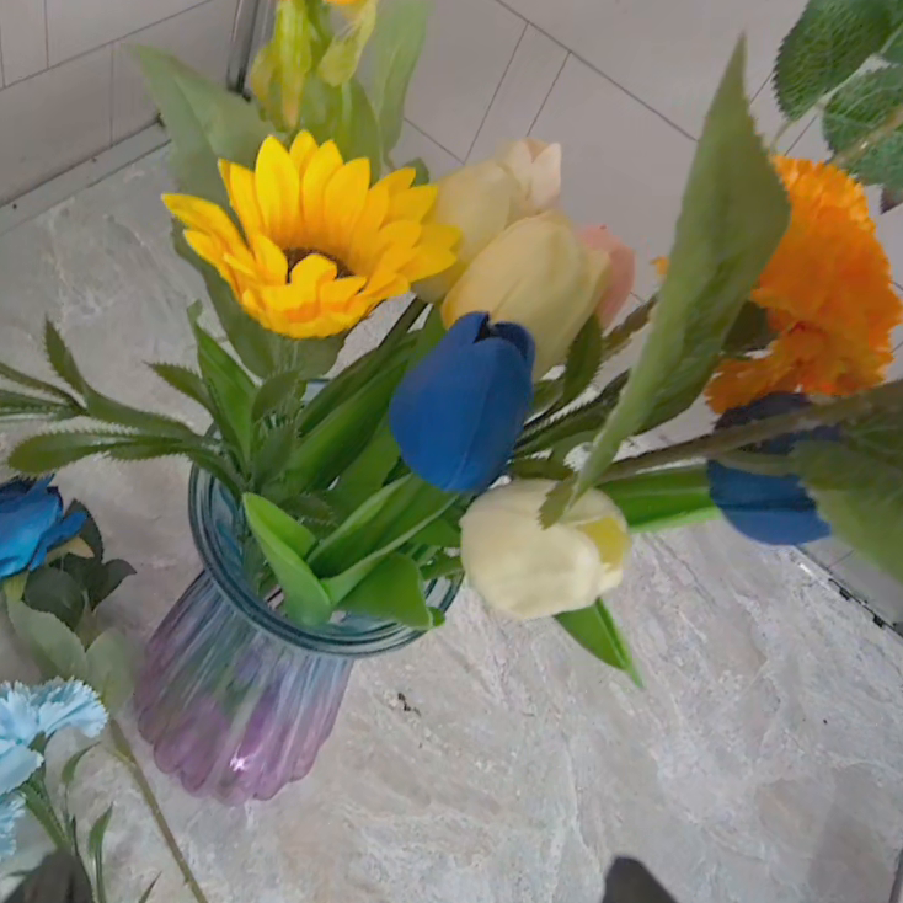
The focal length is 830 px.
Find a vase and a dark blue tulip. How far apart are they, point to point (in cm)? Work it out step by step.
Vase: pixel (241, 677), depth ≈ 33.4 cm
Dark blue tulip: pixel (463, 400), depth ≈ 19.9 cm
Difference across the image ≈ 12.6 cm
Depth difference = 33.4 - 19.9 = 13.5 cm
Distance = sqrt(difference across the image^2 + depth difference^2) = sqrt(12.6^2 + 13.5^2) = 18.5 cm
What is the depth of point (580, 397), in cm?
24.4
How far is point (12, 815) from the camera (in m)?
0.368
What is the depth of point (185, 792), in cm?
41.9
